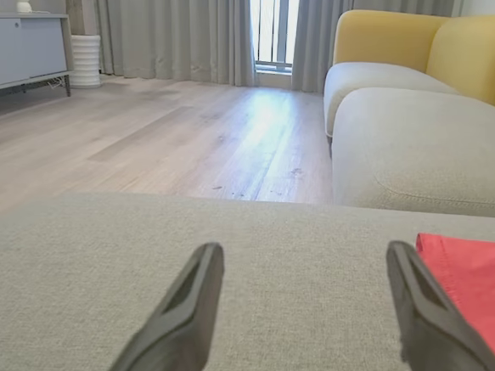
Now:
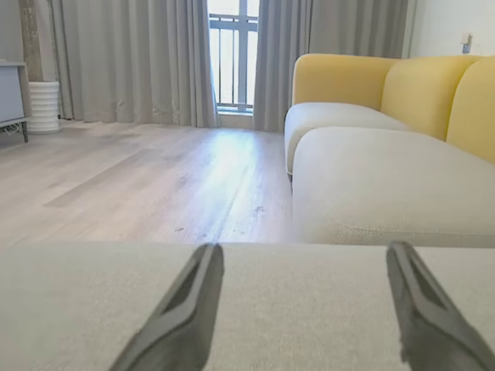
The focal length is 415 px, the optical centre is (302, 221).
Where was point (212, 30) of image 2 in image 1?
out of view
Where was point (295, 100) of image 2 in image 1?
[336, 59]
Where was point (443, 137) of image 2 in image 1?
[494, 102]
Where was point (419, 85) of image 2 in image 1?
[470, 46]
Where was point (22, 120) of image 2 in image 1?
[64, 74]
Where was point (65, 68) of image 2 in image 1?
[106, 22]
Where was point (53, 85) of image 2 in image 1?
[94, 39]
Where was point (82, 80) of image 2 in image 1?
[122, 34]
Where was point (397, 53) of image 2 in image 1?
[447, 10]
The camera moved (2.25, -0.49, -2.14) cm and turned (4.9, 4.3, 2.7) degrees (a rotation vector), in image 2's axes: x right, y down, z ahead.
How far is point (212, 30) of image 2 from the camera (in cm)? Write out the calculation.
Same point in image 1: out of view, so can't triangulate
Depth ≈ 364.5 cm
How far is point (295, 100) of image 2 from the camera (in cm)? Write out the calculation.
Same point in image 1: (336, 59)
Lens distortion: small
Without the rotation = (336, 59) rotated by (-4.9, -4.3, -2.7) degrees = (298, 98)
Shift in x = 298 - 295 = 3 px, too small to triangulate
Depth ≈ 287.7 cm
